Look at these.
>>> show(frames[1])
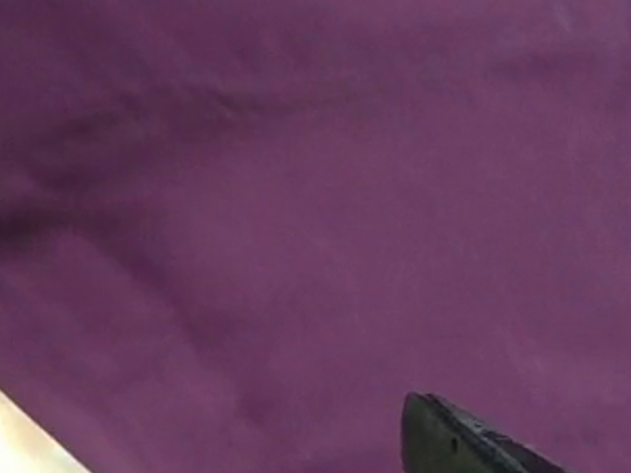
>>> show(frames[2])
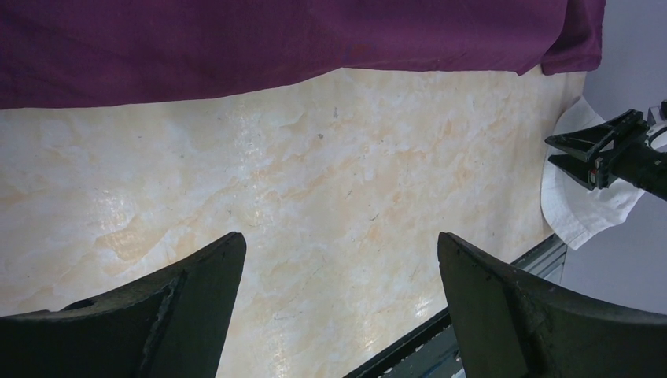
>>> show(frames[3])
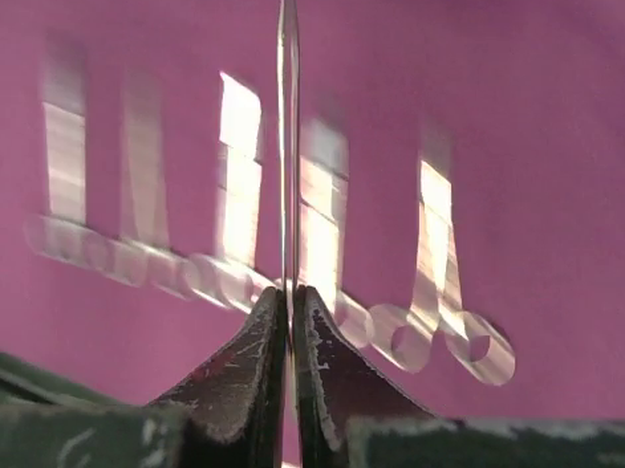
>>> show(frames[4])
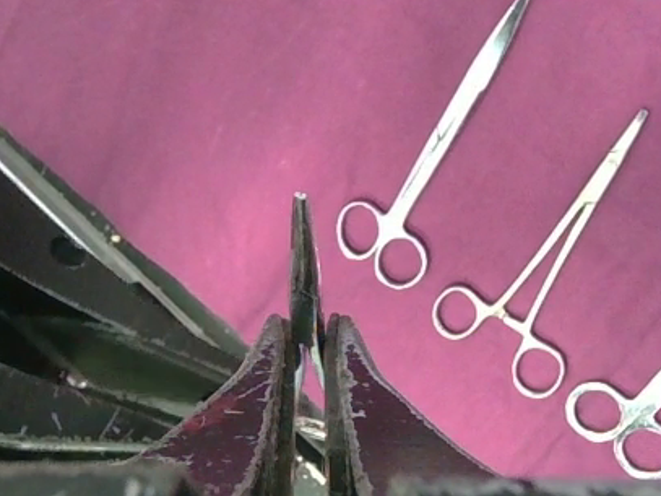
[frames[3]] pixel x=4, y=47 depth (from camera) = 39.9 cm
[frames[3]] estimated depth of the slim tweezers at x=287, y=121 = 31.0 cm
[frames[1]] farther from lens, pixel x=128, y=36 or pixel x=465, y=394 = pixel x=465, y=394
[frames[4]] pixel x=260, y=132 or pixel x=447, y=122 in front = pixel x=447, y=122
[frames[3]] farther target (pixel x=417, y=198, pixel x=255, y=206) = pixel x=255, y=206
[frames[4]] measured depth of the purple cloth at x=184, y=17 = 39.6 cm
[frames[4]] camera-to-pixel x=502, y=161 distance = 31.8 cm
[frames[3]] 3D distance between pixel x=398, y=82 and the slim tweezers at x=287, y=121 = 6.5 cm
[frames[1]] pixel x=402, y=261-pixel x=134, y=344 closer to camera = pixel x=134, y=344
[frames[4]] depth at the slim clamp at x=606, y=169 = 29.4 cm
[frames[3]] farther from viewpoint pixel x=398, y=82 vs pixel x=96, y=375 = pixel x=96, y=375
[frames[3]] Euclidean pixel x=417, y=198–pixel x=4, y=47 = 31.5 cm
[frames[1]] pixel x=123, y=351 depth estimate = 22.6 cm
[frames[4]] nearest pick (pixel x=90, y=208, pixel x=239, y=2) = pixel x=239, y=2
